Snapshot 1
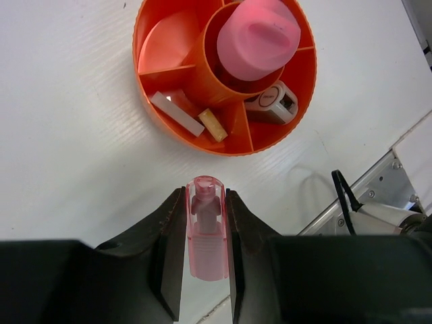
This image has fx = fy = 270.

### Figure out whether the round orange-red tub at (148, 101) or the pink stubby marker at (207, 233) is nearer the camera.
pink stubby marker

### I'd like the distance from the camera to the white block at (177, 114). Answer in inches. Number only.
9.4

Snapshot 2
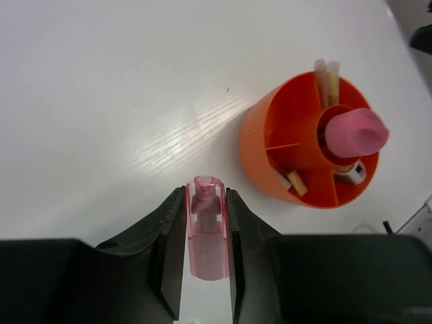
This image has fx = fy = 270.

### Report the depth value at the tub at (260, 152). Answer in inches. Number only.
10.7

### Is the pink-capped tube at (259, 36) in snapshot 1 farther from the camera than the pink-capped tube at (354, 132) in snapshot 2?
no

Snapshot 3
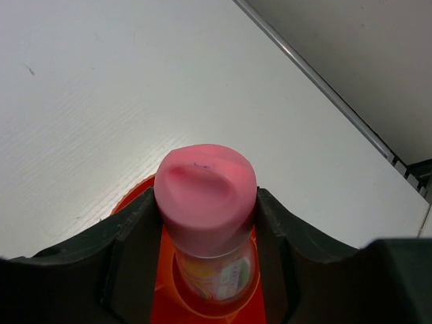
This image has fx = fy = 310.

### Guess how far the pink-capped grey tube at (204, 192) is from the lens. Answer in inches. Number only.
5.1

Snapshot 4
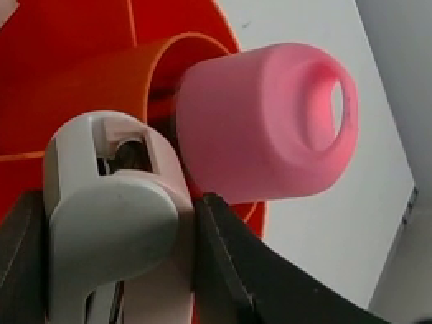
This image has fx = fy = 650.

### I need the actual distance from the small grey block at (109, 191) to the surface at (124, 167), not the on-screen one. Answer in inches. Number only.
0.6

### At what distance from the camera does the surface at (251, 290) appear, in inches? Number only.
3.6

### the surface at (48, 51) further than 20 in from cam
no

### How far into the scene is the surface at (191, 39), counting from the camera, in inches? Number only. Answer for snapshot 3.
15.3

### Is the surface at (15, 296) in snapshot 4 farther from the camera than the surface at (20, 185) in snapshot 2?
no

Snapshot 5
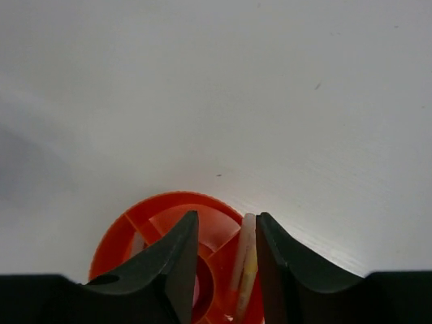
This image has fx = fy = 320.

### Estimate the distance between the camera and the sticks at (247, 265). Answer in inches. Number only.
10.3

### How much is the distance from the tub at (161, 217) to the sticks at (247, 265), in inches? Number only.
4.5

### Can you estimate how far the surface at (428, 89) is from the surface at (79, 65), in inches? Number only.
17.1

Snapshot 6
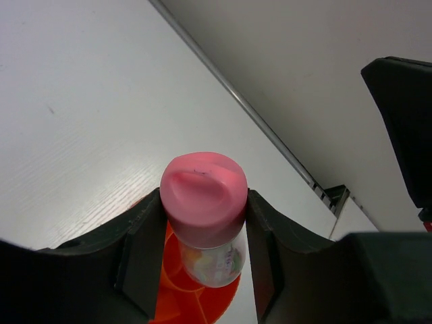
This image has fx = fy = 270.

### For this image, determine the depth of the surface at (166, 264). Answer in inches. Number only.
9.6

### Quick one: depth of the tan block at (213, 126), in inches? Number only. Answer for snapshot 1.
9.7

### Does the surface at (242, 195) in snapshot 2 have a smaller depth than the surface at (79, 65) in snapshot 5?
yes

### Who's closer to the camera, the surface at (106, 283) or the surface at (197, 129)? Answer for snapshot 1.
surface at (106, 283)

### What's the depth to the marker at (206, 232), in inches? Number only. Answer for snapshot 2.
6.1

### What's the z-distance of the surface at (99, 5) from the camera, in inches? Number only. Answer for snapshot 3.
14.0

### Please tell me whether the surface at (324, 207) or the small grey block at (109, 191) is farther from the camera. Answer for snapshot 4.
surface at (324, 207)

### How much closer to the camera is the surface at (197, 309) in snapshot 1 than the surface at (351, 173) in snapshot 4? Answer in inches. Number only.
11.4

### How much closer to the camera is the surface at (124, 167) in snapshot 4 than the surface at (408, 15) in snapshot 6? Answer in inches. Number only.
8.9

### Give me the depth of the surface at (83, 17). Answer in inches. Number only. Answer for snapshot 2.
12.3

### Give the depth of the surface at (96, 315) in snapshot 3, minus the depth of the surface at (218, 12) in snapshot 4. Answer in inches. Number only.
-7.3

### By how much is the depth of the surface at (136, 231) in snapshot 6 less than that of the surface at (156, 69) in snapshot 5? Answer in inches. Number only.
12.6

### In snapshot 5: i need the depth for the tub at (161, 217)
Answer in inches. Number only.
13.2

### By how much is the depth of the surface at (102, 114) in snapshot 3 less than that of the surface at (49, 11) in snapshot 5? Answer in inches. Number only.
4.5

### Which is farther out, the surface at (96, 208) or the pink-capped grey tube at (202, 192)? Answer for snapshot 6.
surface at (96, 208)

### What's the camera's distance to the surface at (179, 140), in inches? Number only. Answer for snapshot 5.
15.1

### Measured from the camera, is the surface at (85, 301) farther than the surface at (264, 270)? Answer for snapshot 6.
no

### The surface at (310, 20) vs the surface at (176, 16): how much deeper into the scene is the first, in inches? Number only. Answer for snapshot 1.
2.8

